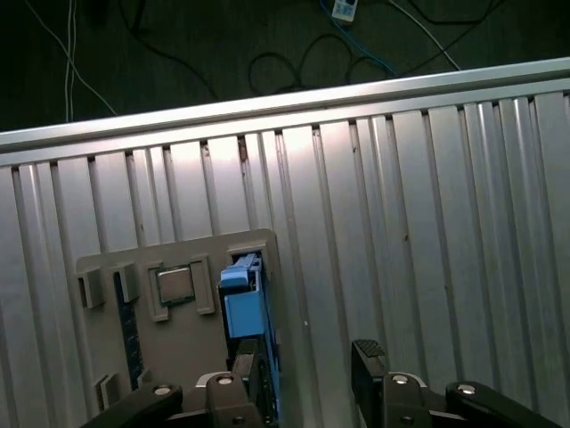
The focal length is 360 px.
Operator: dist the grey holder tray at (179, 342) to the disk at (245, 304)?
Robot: 188 mm
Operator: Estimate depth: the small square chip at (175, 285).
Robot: 356 mm
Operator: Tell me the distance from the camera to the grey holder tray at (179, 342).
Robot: 365 mm
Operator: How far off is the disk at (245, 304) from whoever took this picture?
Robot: 216 mm
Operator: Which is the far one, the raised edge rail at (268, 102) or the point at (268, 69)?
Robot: the point at (268, 69)
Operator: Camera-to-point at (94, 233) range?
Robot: 371 mm
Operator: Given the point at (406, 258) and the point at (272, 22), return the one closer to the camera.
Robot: the point at (406, 258)
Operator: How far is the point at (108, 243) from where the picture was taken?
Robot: 372 mm
